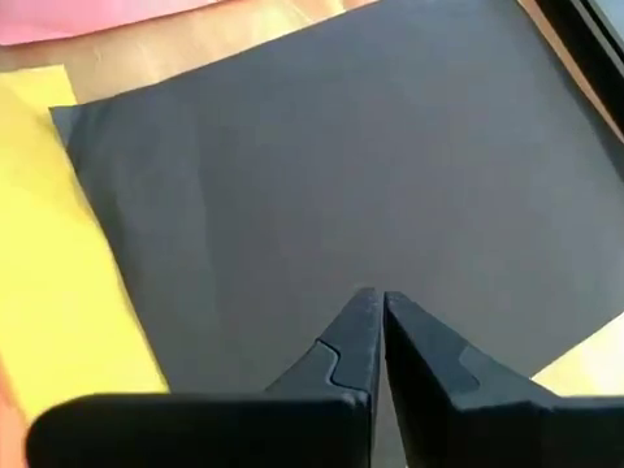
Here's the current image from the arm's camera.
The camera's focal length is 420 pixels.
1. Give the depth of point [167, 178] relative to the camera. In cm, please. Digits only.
22.0
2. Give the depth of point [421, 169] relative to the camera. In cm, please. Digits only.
23.8
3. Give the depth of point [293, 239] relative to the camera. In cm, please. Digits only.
21.6
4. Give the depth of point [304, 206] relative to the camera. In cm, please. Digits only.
22.3
